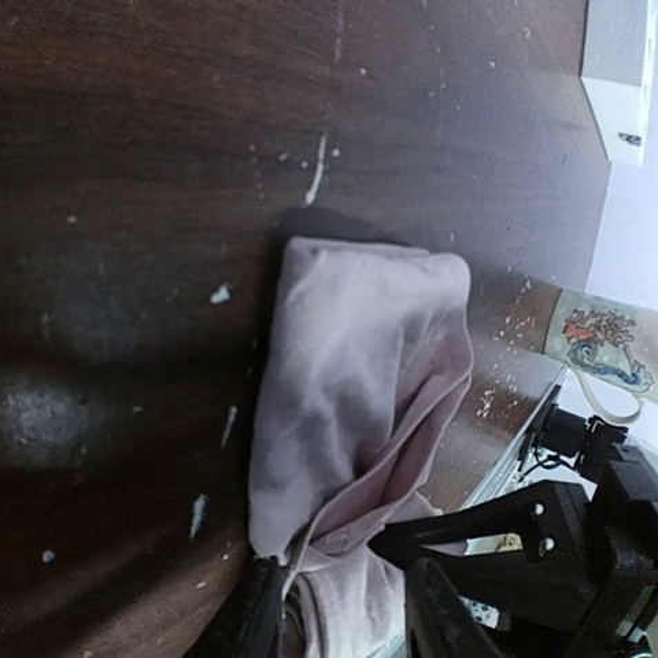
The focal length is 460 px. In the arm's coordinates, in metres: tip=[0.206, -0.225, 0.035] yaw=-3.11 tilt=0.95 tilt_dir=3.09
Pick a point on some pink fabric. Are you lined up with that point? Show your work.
Pink fabric: pixel (365, 384)
Spot straight below the gripper: (257, 521)
Error right in the image ≈ 0.038 m
Error up in the image ≈ 0.023 m
Image right, in the arm's axes = (cos(yaw), sin(yaw)) = (cos(-3.11), sin(-3.11)) = (-1.000, -0.032)
Image up, in the arm's axes = (-sin(yaw), cos(yaw)) = (0.032, -1.000)
Move = error right × image right + error up × image up = 0.038 × (-1.000, -0.032) + 0.023 × (0.032, -1.000) = (-0.037, -0.024) m
New position = tip + move = (0.206, -0.225) + (-0.037, -0.024) = (0.169, -0.249) m
Length of the move = √((-0.037)² + (-0.024)²) = 0.044 m
Lined up (within 0.02 m)? 0.044 ≥ 0.02, so no
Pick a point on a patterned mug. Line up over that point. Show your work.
Patterned mug: pixel (627, 346)
Spot straight below the gripper: (257, 521)
Error right in the image ≈ 0.379 m
Error up in the image ≈ -0.101 m, after correcting for the viewing angle (in raw pixels, the point is above the landing spot)
Image right, in the arm's axes = (cos(yaw), sin(yaw)) = (cos(-3.11), sin(-3.11)) = (-1.000, -0.032)
Image up, in the arm's axes = (-sin(yaw), cos(yaw)) = (0.032, -1.000)
Move = error right × image right + error up × image up = 0.379 × (-1.000, -0.032) + (-0.101) × (0.032, -1.000) = (-0.382, 0.089) m
New position = tip + move = (0.206, -0.225) + (-0.382, 0.089) = (-0.176, -0.136) m
Length of the move = √((-0.382)² + 0.089²) = 0.392 m
Lined up already (within 0.02 m)? 0.392 ≥ 0.02, so no
